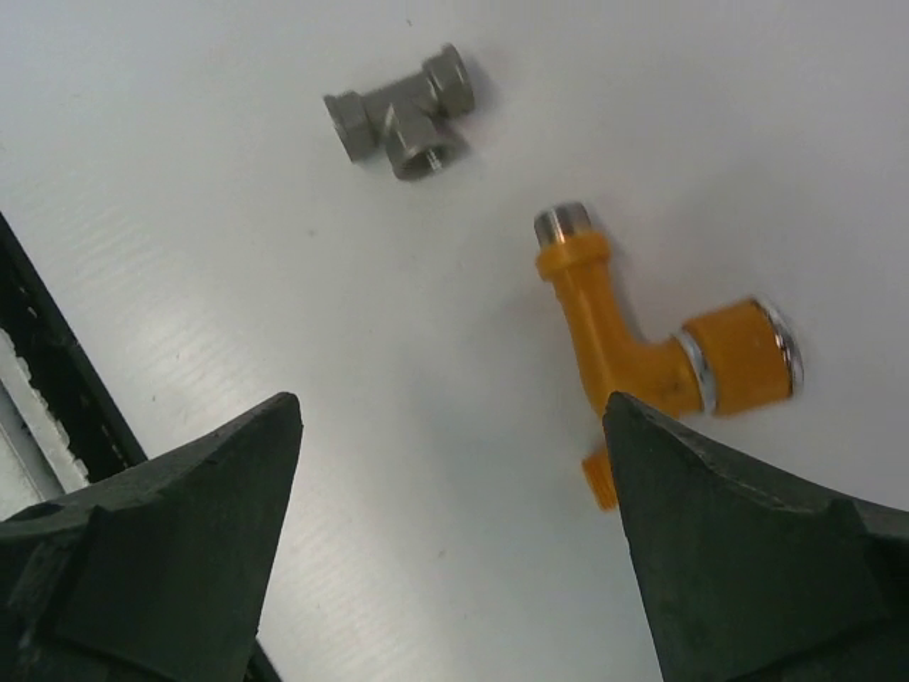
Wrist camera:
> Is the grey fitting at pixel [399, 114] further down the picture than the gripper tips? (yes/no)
No.
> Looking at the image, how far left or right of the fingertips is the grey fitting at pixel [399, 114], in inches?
0.8 left
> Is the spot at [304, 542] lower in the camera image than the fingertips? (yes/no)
Yes.
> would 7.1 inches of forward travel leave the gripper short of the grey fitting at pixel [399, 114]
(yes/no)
No.
